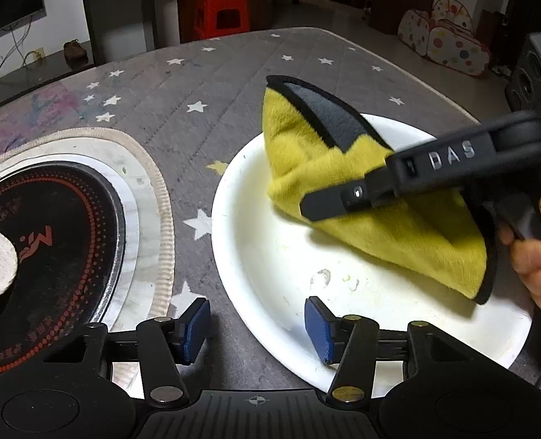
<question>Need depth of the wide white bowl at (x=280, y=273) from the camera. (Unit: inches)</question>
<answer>approximately 7.2 in</answer>
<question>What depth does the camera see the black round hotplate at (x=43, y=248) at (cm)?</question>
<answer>approximately 19.2 cm</answer>
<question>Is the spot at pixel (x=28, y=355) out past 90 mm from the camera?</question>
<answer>yes</answer>
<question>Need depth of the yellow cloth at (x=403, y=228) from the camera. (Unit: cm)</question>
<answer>approximately 15.3 cm</answer>
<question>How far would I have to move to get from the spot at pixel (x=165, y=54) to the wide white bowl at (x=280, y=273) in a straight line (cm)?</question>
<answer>approximately 41.7 cm</answer>
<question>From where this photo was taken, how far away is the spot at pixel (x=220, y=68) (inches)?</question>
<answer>approximately 15.2 in</answer>
